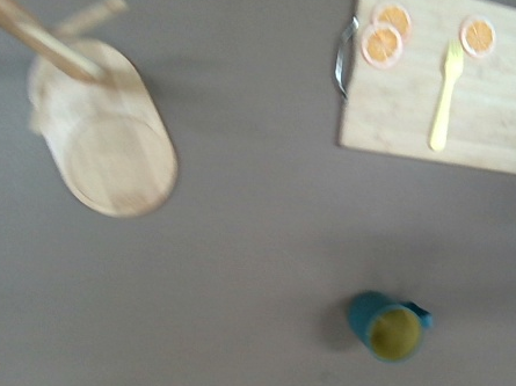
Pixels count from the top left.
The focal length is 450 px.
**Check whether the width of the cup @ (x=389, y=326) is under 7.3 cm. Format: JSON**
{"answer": false}

